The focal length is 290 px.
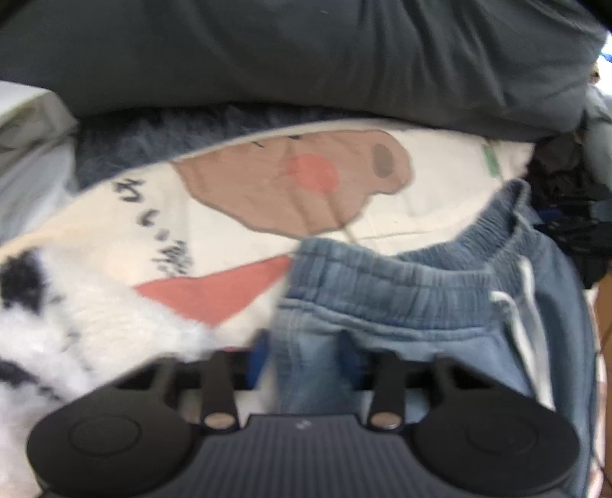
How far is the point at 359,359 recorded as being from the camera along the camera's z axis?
10.5cm

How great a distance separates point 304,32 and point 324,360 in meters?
0.204

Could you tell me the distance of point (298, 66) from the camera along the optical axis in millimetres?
165

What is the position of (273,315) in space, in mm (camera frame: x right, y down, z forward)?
(-17, 23, 149)

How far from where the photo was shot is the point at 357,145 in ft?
0.779

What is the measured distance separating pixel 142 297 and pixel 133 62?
0.145 metres

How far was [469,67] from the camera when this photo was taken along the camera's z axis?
0.178 metres

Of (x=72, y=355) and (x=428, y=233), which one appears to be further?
(x=428, y=233)

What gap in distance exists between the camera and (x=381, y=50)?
16.1 cm

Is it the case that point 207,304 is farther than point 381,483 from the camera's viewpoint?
Yes

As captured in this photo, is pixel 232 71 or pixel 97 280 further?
pixel 232 71

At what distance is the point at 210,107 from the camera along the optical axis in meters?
0.189

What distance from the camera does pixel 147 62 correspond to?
120 millimetres

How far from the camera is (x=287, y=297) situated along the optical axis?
0.492 feet

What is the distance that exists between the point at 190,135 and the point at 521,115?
35.9 centimetres

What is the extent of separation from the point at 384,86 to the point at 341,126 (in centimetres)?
5.8

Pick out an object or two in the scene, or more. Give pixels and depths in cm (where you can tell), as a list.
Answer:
- blue denim pants (402, 307): 14.8 cm
- fuzzy white-and-black fabric (57, 326)
- big dark grey garment (306, 50): 15.2 cm
- white drawstring (536, 327)
- elastic waistband (413, 276): 14.6 cm
- cream printed cloth (268, 199): 18.4 cm

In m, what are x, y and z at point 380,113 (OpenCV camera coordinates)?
(0.075, -0.158, 0.244)
